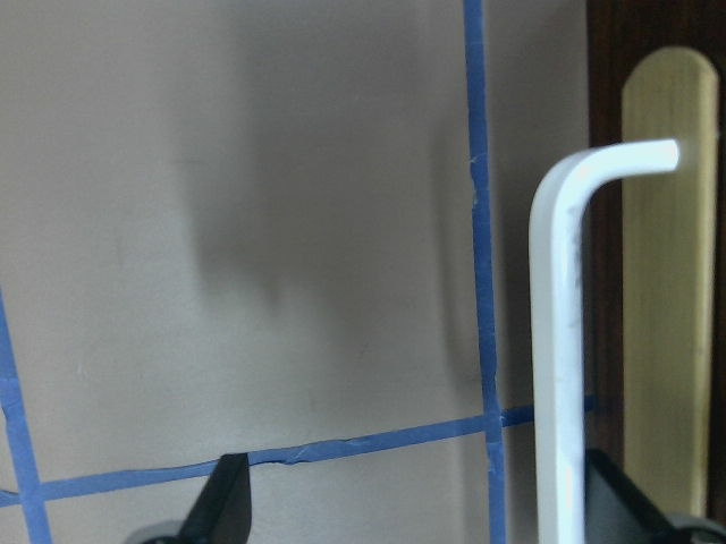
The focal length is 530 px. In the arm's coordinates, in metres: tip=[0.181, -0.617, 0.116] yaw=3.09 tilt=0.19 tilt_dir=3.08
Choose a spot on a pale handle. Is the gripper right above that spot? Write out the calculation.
Pale handle: at (556, 340)
Spot straight below the gripper: (348, 356)
Error right in the image ≈ 0.044 m
Error up in the image ≈ 0.037 m
Image right, in the arm's axes = (cos(yaw), sin(yaw)) = (cos(3.09), sin(3.09)) = (-0.999, 0.052)
Image up, in the arm's axes = (-sin(yaw), cos(yaw)) = (-0.052, -0.999)
Move = error right · image right + error up · image up = 0.044 · (-0.999, 0.052) + 0.037 · (-0.052, -0.999) = (-0.046, -0.035) m
Goal = tip + move = (0.181, -0.617) + (-0.046, -0.035) = (0.135, -0.652) m
Distance to move = √((-0.046)² + (-0.035)²) = 0.058 m
Lined up (within 0.02 m)? 0.058 ≥ 0.02, so no
